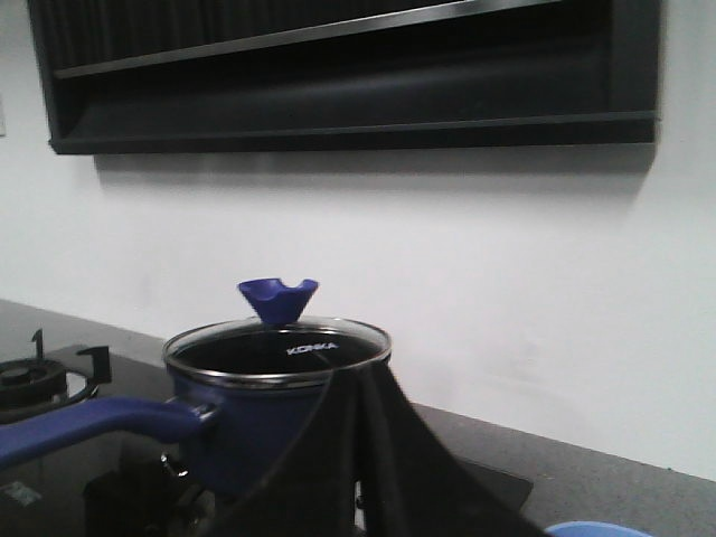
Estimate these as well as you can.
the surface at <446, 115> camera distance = 21.8 inches
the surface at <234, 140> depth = 27.5 inches
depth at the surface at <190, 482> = 17.6 inches
